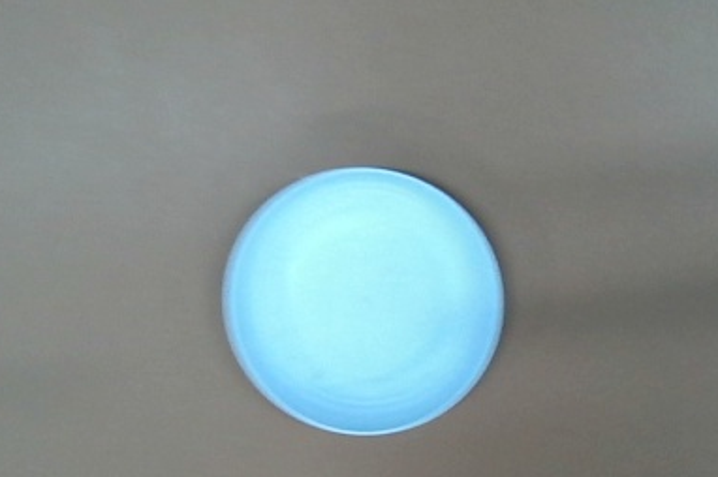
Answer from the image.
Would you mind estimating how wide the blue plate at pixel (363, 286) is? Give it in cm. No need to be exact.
About 20 cm.

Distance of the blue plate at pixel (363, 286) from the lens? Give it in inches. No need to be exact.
It's roughly 21 in from the lens.

